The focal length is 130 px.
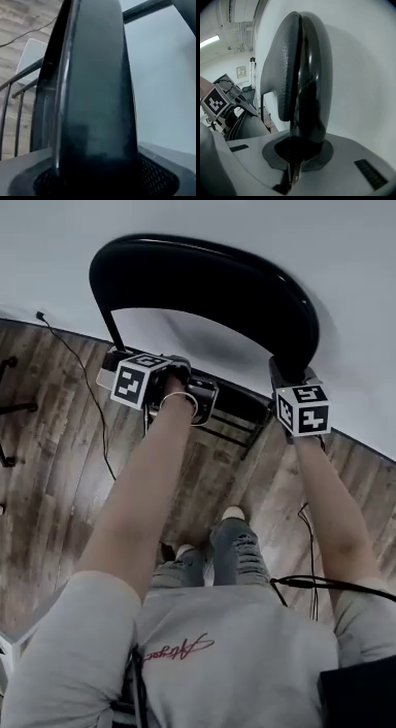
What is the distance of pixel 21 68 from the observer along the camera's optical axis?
26.18 inches

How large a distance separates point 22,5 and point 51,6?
249mm

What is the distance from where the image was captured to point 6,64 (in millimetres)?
684

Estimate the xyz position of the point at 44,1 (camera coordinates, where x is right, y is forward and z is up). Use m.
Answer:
(-0.480, 0.896, 0.820)

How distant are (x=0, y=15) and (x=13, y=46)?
270 mm

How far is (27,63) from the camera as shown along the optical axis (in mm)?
688

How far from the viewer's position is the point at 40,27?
849mm

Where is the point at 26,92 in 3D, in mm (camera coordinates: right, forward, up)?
(-417, 707, 25)

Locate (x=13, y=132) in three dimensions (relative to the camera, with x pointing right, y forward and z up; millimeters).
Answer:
(-460, 644, -199)

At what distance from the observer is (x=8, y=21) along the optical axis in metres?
0.707

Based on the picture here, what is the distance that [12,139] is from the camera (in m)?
0.635

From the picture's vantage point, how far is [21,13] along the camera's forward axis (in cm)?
77.1

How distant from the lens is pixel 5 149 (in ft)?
1.987

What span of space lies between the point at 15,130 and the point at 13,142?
0.066m

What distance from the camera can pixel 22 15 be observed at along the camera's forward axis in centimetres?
77.3
